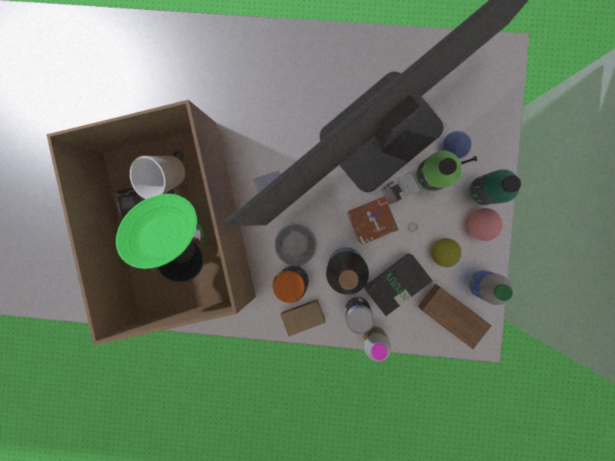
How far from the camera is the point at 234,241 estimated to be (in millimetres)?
1069

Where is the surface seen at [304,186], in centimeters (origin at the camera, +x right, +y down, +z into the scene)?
(-0.5, -7.7, 94.6)

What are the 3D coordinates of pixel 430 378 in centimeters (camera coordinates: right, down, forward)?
(44.4, 53.3, 196.8)

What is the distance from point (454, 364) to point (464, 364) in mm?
35

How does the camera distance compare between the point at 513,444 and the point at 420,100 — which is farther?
the point at 513,444

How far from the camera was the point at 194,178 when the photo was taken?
116.4cm

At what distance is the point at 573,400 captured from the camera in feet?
6.365

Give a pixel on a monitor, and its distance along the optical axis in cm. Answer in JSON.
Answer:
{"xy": [380, 121], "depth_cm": 92.1}

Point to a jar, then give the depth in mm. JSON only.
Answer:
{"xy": [290, 284], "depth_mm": 1048}

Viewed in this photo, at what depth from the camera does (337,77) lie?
1.147 metres

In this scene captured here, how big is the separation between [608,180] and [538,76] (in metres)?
0.889

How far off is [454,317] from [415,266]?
5.15 inches

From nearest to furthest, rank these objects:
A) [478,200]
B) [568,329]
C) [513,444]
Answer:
1. [478,200]
2. [568,329]
3. [513,444]

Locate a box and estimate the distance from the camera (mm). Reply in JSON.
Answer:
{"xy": [372, 220], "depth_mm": 949}

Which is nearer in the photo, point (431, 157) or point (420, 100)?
point (431, 157)

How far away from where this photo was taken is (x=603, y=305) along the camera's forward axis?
1.153 m

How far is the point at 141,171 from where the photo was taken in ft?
3.489

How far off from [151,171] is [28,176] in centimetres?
31.3

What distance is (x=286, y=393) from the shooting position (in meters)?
1.999

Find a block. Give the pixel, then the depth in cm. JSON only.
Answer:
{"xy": [454, 316], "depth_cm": 108.1}

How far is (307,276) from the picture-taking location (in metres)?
1.145
